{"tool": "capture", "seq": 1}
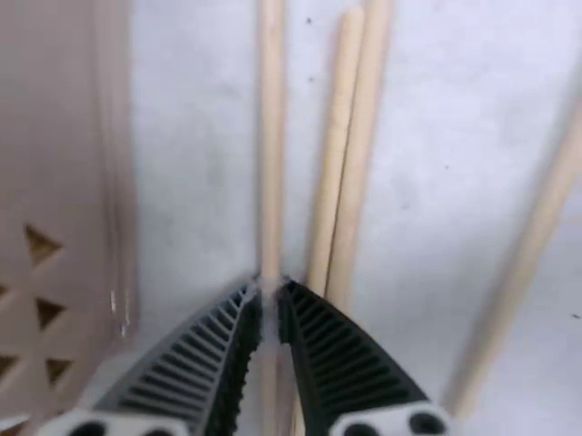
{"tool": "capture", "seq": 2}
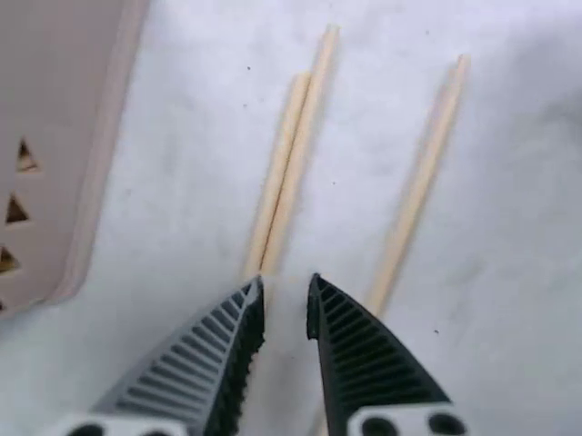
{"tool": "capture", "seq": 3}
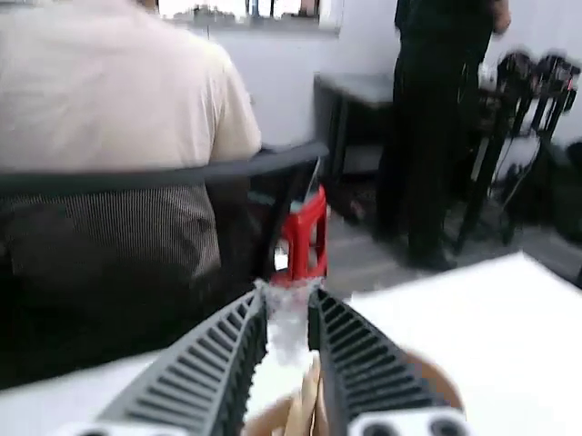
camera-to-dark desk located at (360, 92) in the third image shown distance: 199.4 centimetres
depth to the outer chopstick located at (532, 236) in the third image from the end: 11.8 centimetres
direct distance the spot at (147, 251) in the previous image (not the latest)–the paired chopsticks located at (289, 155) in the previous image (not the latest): 6.7 centimetres
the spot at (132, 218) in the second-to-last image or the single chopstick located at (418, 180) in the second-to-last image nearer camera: the single chopstick located at (418, 180) in the second-to-last image
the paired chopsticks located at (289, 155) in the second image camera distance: 14.6 centimetres
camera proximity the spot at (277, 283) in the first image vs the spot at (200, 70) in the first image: the spot at (200, 70) in the first image
